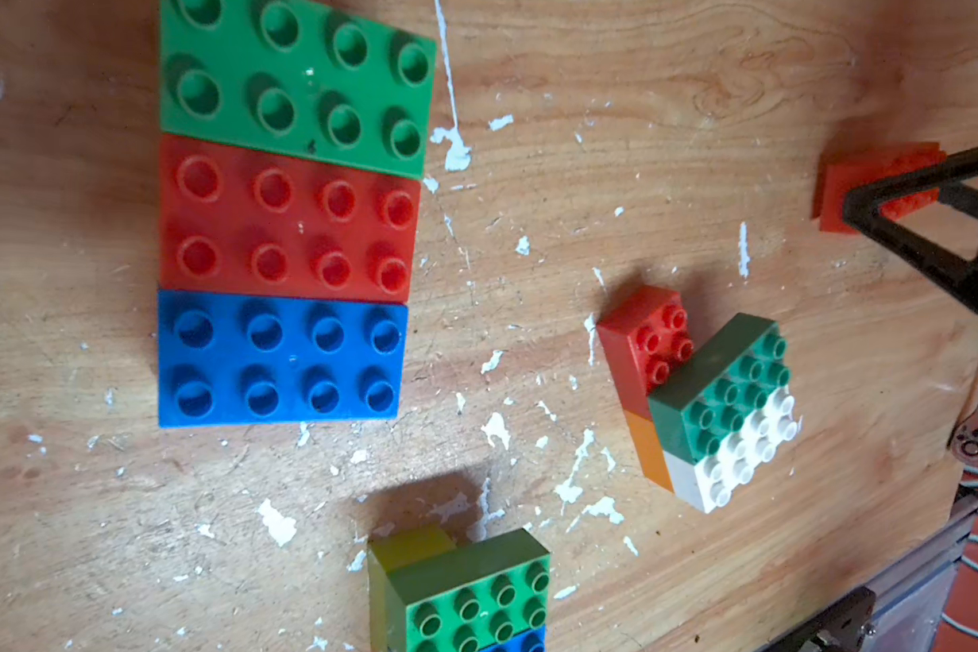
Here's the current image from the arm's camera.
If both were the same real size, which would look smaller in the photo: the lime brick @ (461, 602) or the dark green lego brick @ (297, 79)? the lime brick
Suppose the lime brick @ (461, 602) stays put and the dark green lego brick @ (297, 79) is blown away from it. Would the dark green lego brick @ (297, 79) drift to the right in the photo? no
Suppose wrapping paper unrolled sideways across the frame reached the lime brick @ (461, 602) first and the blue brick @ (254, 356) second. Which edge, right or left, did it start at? right
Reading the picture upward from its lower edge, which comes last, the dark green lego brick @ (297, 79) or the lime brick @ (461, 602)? the dark green lego brick
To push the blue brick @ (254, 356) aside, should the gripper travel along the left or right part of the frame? left
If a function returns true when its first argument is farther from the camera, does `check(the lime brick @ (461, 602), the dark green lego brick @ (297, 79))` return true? yes
